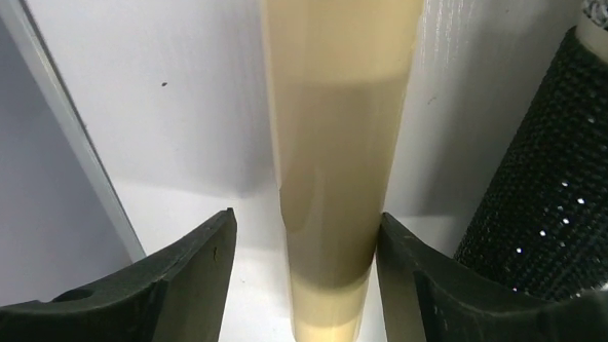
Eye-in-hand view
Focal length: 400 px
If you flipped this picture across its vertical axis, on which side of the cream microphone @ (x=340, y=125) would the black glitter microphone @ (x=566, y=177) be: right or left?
Left
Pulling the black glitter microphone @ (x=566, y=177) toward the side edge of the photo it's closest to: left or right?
Right
